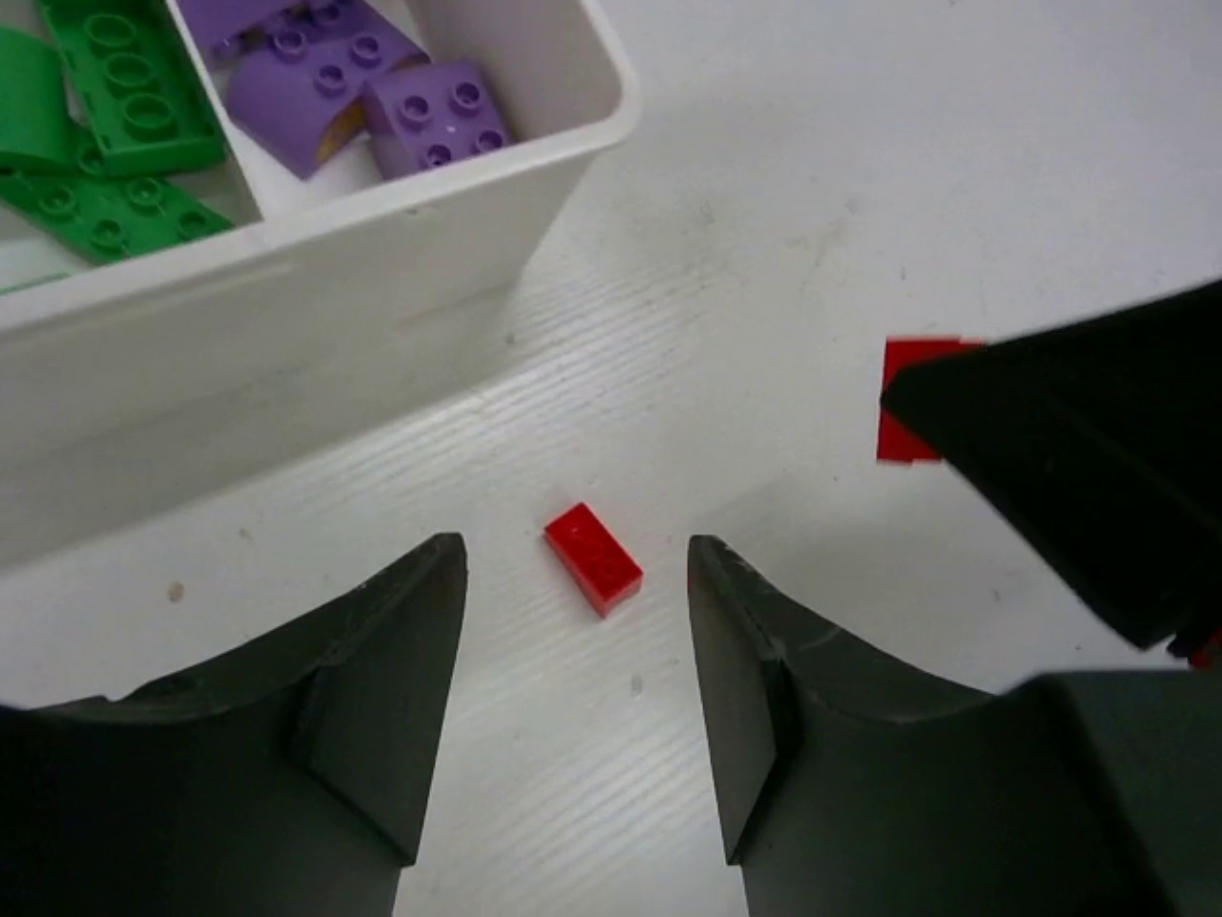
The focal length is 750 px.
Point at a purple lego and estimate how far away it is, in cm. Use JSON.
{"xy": [430, 115], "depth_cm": 21.3}
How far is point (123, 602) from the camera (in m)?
0.213
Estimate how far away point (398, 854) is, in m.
0.104
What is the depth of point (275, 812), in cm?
6.6
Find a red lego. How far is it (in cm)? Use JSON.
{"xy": [600, 564], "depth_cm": 23.7}
